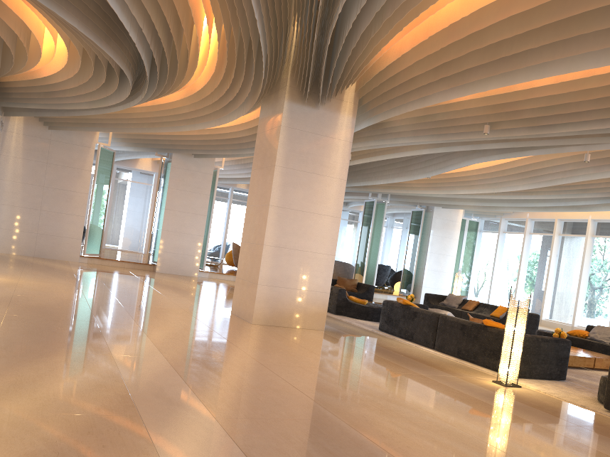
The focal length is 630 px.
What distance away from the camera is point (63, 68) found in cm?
1287

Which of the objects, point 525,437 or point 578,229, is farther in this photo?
point 578,229

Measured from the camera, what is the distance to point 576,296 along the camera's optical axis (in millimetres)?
18610

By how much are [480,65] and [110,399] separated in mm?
5594

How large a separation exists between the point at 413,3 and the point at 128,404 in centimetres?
467

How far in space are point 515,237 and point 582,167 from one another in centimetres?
1019

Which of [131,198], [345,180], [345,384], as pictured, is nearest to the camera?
[345,384]

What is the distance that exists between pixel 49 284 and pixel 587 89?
9257 mm

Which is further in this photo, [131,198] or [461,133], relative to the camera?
[131,198]

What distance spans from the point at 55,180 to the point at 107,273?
13.1 feet

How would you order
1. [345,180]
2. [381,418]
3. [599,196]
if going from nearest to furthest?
[381,418], [345,180], [599,196]

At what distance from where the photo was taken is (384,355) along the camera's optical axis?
8444 millimetres

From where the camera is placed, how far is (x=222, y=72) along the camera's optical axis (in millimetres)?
10580

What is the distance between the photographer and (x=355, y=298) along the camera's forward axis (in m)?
13.4

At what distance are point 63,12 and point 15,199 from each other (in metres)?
11.3

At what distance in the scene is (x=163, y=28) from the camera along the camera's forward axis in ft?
27.8

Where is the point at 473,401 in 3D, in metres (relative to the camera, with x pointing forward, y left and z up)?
(6.13, -1.69, -1.74)

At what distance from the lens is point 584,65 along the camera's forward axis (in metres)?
6.40

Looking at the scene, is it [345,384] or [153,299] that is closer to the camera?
[345,384]

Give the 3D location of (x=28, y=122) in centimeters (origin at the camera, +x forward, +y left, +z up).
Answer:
(1775, 744, 283)

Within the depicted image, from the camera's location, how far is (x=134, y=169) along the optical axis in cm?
2590

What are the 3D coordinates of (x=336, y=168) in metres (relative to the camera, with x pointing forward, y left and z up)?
(10.32, -0.52, 0.97)

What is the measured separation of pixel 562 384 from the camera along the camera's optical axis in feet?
26.2
